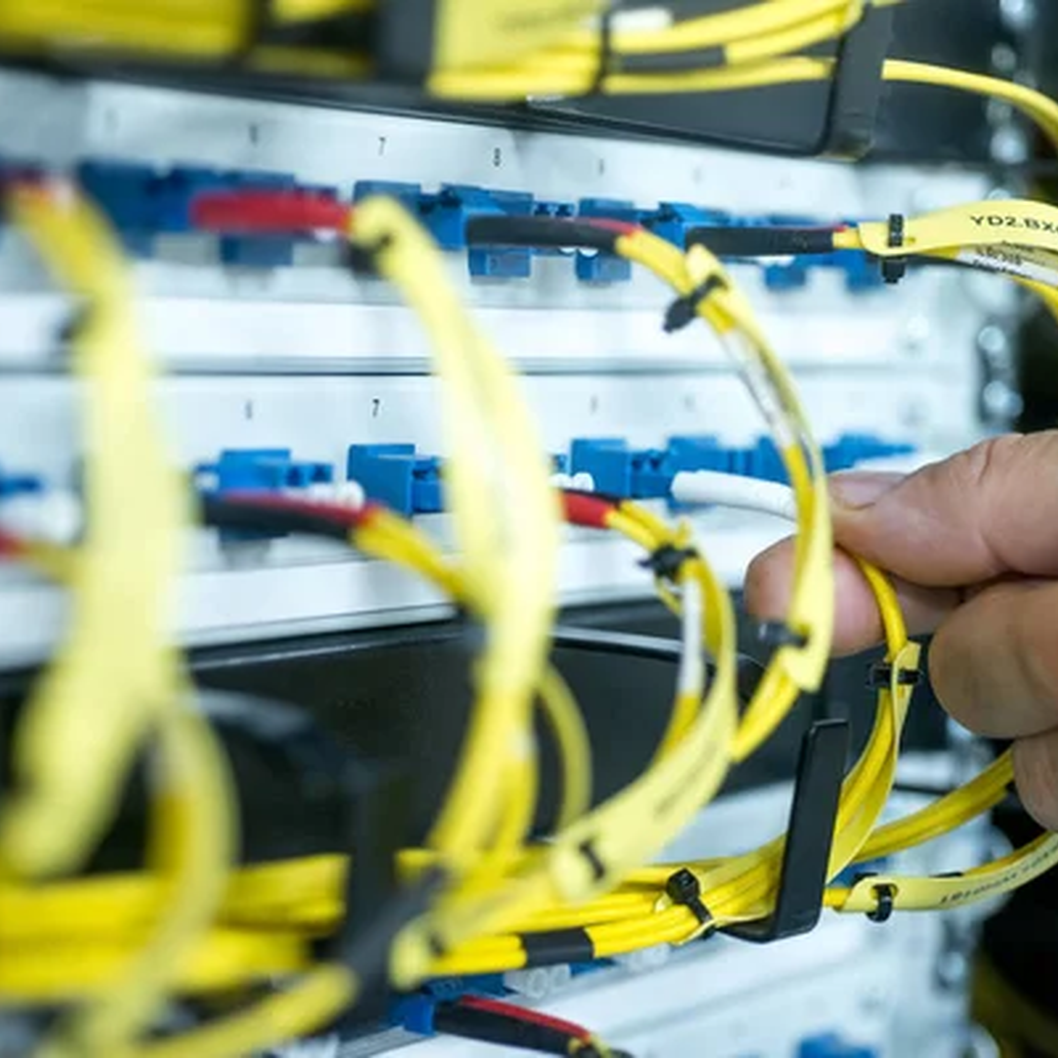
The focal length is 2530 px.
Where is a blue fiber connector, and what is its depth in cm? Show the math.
Pixel: (260, 472)
Opposite edges: (197, 472), (334, 474)
Apparent size = sqrt((334 - 197)**2 + (474 - 472)**2) = 137 px
Physical size ~ 2.7 cm
Distance from the camera = focal length * physical size / apparent size = 2530 * 2.7 / 137 = 49.9 cm
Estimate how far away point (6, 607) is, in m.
0.468
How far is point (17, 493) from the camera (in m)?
0.452
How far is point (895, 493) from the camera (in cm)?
54.8
